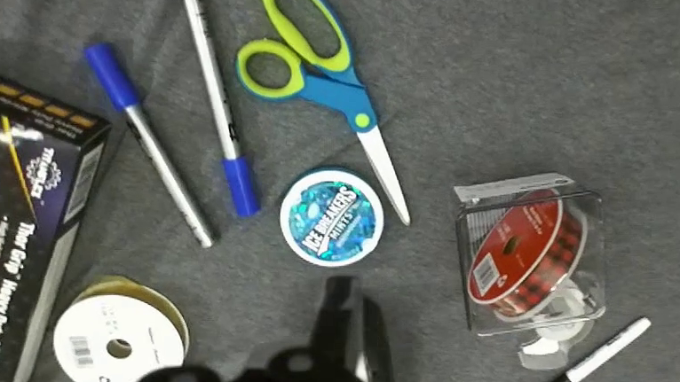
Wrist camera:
Prompt: How far apart are the spool at pixel (520, 253) and the black box at pixel (2, 158) in real space, point to point? A rough figure will do.
Response: The distance is about 347 mm.

Prompt: Depth to the black box at pixel (2, 158), please. A rough figure will do.
Response: About 455 mm from the camera.

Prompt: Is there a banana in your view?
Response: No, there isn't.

Prompt: How far does the camera sit from the marker at pixel (605, 352)? A rough figure will do.
Response: I'd estimate 544 mm.

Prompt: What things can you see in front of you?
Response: I can see scissors, markers, a round container of mints, spools, a dark box of gloves and a clear or wire container with a red spool in it, all on a grey surface.

Prompt: Let me check the distance from the marker at pixel (605, 352) to the spot at (468, 76). A rough figure will do.
Response: Roughly 273 mm in a straight line.

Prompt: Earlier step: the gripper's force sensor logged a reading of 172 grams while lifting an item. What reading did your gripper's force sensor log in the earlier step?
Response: The force sensor logged a reading of 172 grams.

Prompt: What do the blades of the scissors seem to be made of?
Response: The scissor blades seem to be made of metal.

